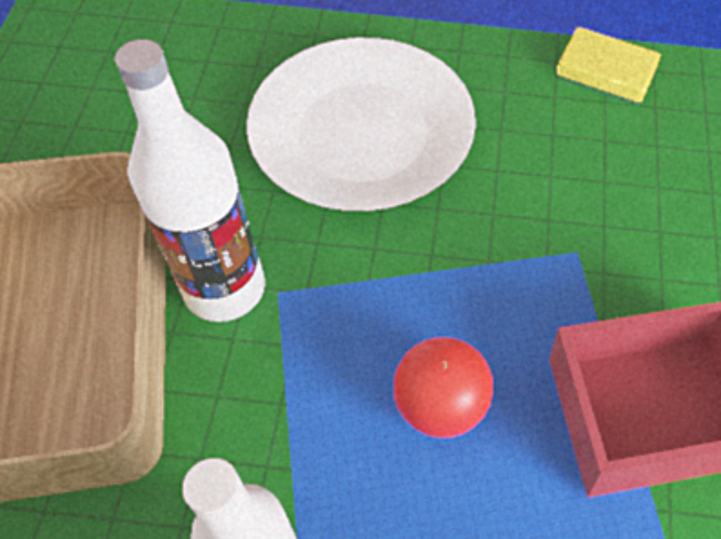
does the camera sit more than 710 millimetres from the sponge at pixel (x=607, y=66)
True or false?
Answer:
True
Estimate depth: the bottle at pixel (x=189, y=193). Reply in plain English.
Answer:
661 millimetres, roughly.
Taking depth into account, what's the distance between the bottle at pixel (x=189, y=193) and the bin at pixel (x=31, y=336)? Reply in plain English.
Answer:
Roughly 261 millimetres in a straight line.
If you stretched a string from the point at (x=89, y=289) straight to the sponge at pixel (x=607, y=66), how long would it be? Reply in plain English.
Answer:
Just about 588 millimetres.
